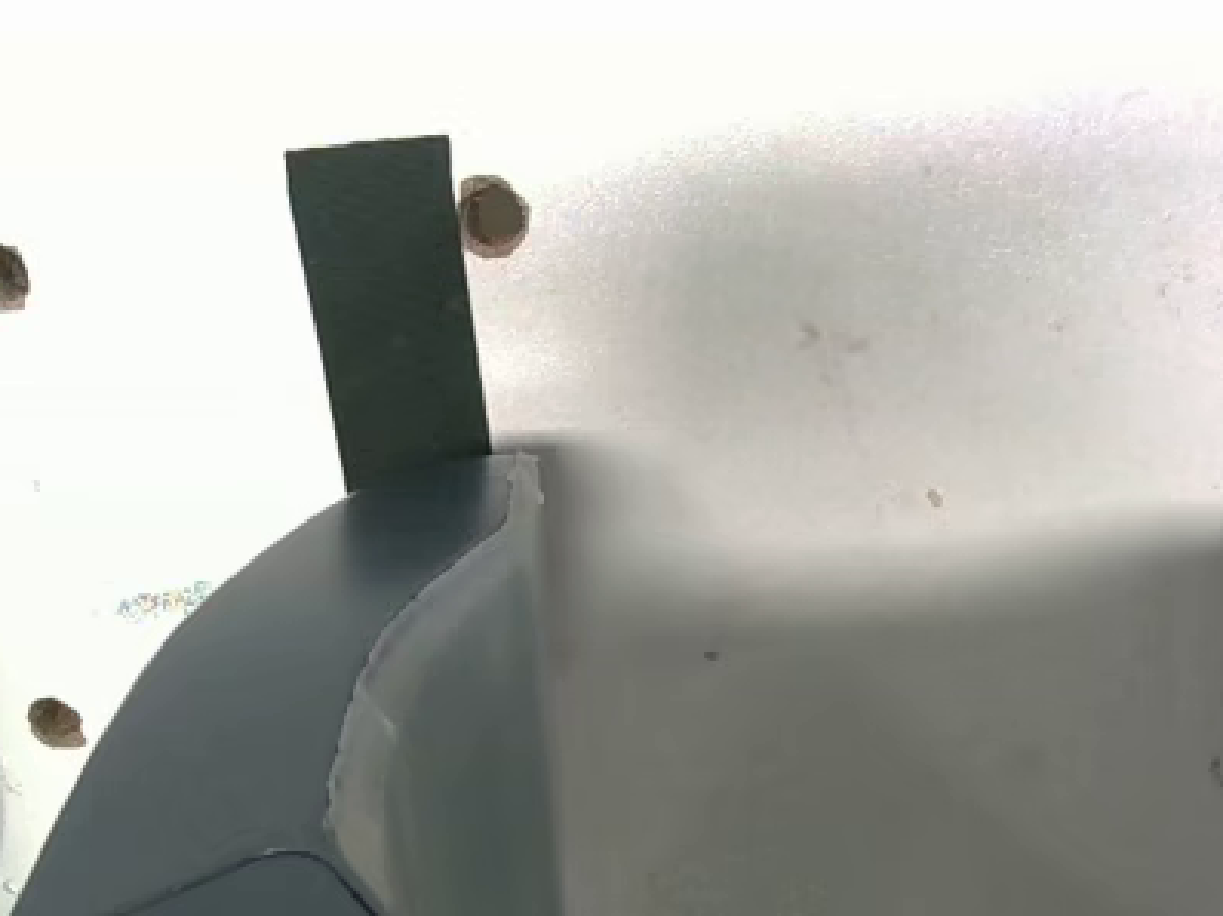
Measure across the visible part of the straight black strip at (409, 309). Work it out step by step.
True span ≈ 1.9 cm
Edges: (315, 323), (467, 302)
Span in pixels = sqrt((467 - 315)^2 + (323 - 302)^2) = 153 px
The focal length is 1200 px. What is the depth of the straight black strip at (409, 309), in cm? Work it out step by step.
Distance = focal length * true span / span in pixels = 1200 * 1.9 / 153 = 14.9 cm
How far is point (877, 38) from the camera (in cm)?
12.9
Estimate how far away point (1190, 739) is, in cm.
15.9
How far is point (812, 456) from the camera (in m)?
0.15
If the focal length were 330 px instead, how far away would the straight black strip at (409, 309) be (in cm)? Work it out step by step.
Distance = focal length * true span / span in pixels = 330 * 1.9 / 153 = 4.1 cm
